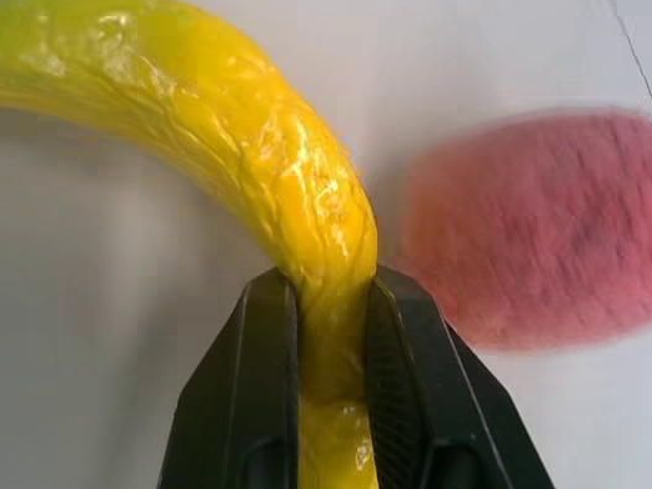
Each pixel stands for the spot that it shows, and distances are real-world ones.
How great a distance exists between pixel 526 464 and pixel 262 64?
66 mm

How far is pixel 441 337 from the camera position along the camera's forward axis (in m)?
0.071

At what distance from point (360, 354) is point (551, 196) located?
0.168 feet

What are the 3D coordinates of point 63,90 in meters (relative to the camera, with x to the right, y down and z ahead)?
(-0.040, -0.023, 0.071)

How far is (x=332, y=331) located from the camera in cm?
8.3

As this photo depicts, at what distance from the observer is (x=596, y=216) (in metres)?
0.101

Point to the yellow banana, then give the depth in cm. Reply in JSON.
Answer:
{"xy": [210, 97], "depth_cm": 7.1}

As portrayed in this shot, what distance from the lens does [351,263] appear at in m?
0.082

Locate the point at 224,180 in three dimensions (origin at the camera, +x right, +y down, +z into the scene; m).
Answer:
(-0.016, -0.010, 0.078)

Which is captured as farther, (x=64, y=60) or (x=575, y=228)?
(x=575, y=228)

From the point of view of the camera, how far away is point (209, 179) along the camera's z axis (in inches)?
3.14

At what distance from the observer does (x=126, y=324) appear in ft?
0.334

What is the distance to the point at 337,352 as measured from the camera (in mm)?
84

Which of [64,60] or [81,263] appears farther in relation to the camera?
[81,263]

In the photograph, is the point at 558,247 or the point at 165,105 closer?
the point at 165,105

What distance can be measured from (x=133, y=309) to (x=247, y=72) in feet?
0.187

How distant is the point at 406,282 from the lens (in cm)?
8.5

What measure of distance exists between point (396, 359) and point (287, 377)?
0.63 inches
